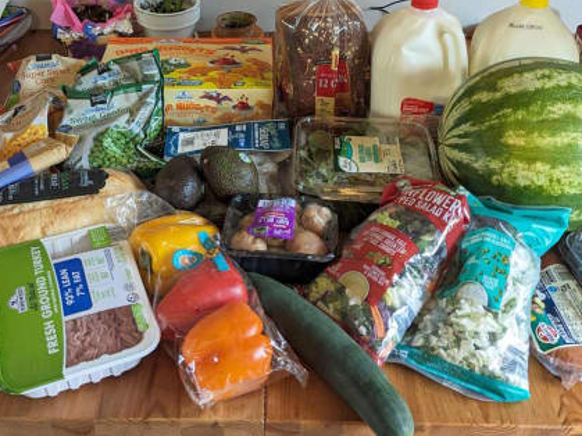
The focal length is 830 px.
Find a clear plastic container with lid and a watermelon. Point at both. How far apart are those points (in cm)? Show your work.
Clear plastic container with lid: pixel (359, 156), depth ~ 131.3 cm
Watermelon: pixel (543, 138), depth ~ 116.3 cm
Difference in the image plane ~ 24.4 cm
Depth difference = 131.3 - 116.3 = 15.0 cm
Total distance = sqrt(difference in the image plane**2 + depth difference**2) = sqrt(24.4**2 + 15.0**2) = 28.6 cm
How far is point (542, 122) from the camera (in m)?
1.165
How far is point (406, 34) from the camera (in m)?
1.321
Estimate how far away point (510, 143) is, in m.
1.176
